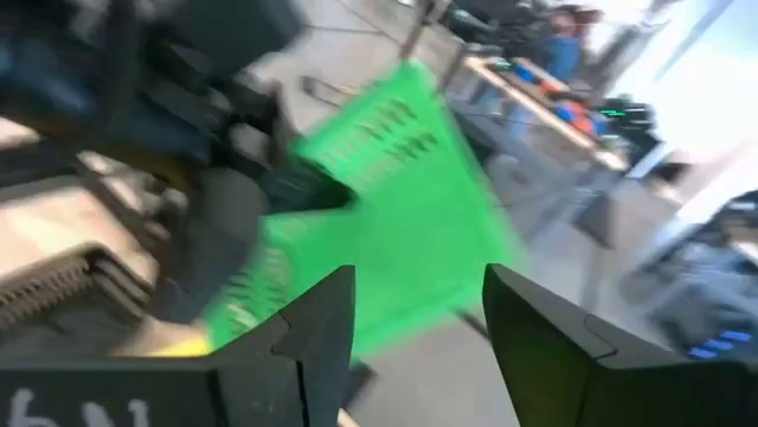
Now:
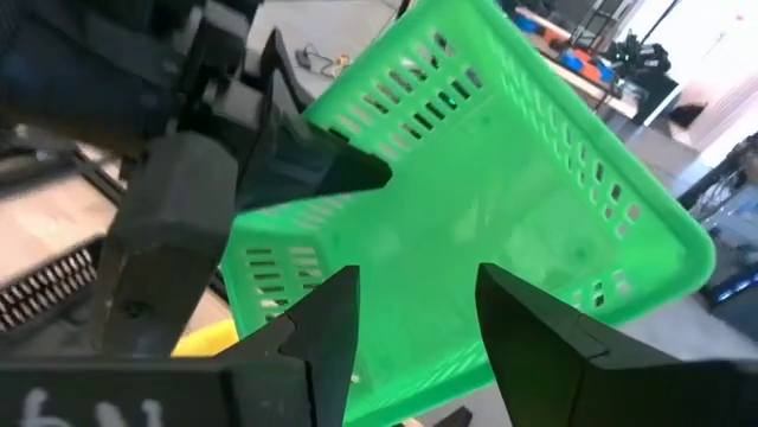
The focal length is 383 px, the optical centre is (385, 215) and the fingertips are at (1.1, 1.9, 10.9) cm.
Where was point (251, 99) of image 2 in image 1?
[260, 139]
